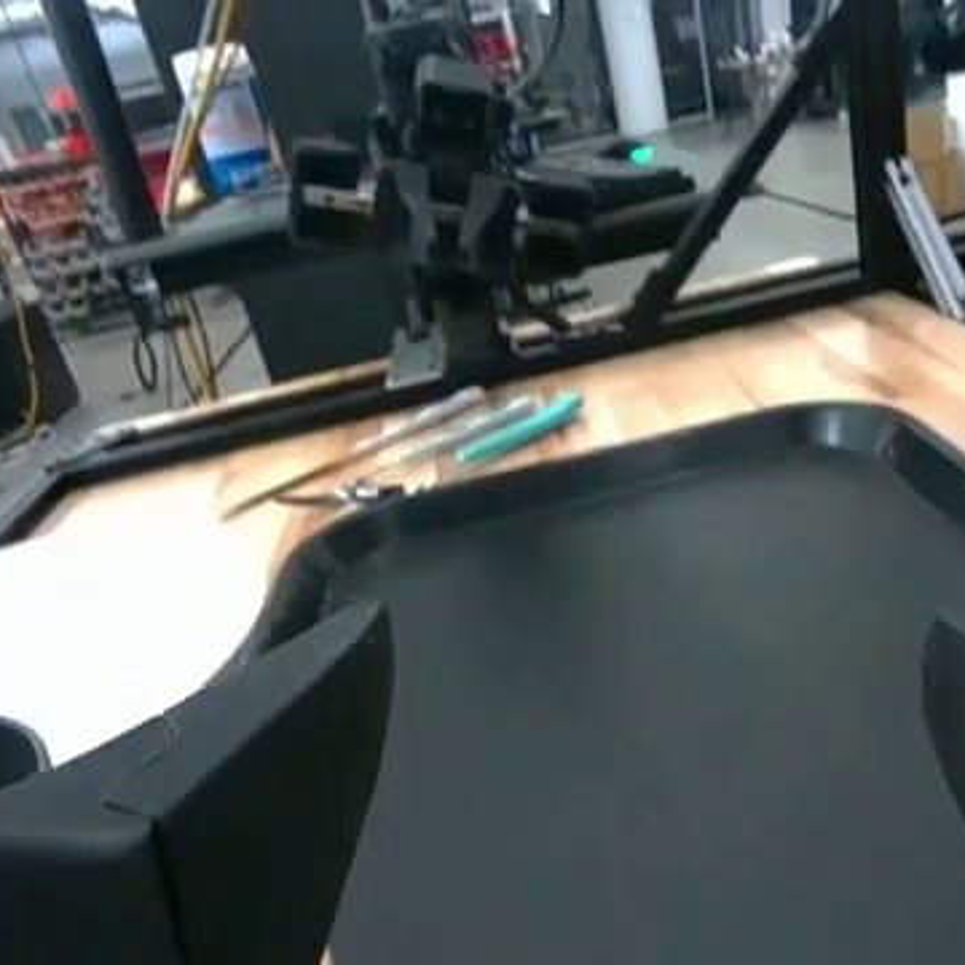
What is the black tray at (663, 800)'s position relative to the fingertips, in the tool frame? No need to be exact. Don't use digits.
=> right: two centimetres, down: fourteen centimetres, forward: fourteen centimetres
